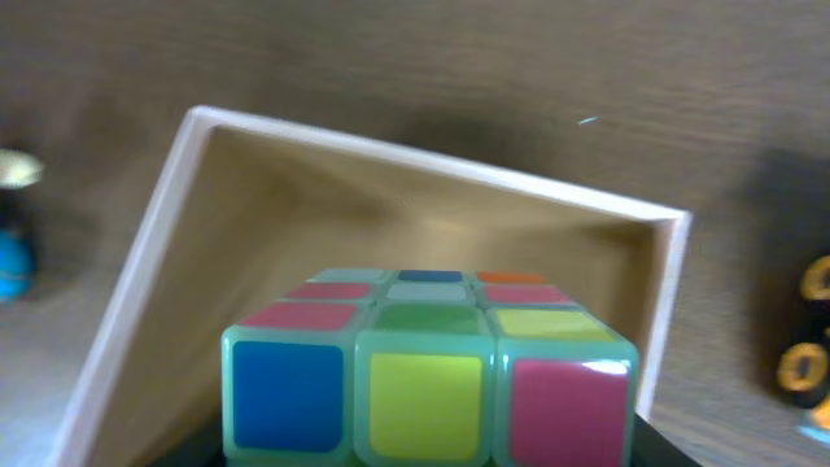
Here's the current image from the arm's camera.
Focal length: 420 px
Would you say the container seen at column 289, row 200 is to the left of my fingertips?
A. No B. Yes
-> B. Yes
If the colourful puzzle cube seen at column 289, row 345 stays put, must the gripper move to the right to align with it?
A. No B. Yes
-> A. No
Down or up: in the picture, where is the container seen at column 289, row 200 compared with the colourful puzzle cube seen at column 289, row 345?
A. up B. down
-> A. up
